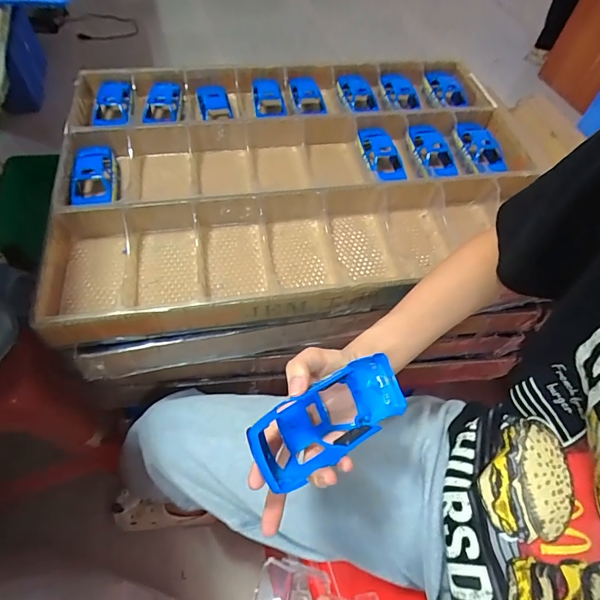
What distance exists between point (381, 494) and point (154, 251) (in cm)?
38.0

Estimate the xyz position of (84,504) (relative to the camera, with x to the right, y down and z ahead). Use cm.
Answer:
(-42.8, 40.7, 77.6)

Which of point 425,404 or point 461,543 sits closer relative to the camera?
point 461,543

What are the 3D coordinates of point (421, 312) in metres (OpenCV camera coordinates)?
(0.117, 0.012, 0.376)

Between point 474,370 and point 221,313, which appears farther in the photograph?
point 474,370

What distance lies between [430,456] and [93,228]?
469mm

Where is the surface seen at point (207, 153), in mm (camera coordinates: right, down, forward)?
(-137, -218, 582)

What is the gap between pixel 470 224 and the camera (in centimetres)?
56.7

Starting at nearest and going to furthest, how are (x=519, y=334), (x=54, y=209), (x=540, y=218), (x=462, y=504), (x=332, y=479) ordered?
(x=332, y=479) < (x=540, y=218) < (x=462, y=504) < (x=54, y=209) < (x=519, y=334)

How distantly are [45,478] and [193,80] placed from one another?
0.766m

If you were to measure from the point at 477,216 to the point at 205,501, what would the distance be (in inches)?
20.83

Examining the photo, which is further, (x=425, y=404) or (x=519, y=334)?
(x=519, y=334)

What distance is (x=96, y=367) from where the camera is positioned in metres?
0.429

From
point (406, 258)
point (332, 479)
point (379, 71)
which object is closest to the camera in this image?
point (332, 479)

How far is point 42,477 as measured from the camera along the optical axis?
735 mm

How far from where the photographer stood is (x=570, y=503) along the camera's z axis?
1.005ft

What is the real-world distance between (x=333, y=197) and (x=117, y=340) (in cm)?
30.8

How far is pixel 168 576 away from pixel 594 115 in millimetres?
2088

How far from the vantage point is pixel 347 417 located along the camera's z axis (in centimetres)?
32.2

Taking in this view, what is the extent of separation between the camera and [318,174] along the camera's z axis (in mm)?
612

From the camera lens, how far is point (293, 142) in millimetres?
600

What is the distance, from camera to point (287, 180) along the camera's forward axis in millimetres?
594

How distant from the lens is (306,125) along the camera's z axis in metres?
0.576
